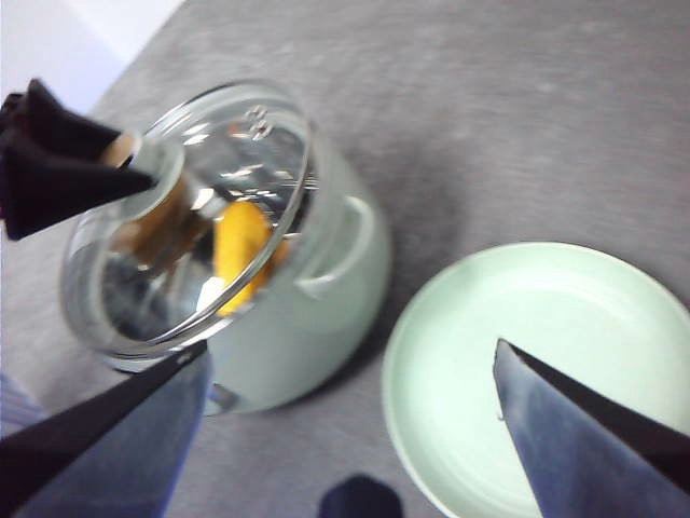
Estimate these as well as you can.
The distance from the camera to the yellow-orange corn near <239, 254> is 407 mm.
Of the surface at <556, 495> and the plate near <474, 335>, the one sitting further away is the plate near <474, 335>.
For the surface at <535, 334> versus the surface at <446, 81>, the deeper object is the surface at <446, 81>.
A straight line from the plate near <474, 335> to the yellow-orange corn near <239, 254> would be 201 mm long.
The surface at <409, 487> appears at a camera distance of 337 mm.
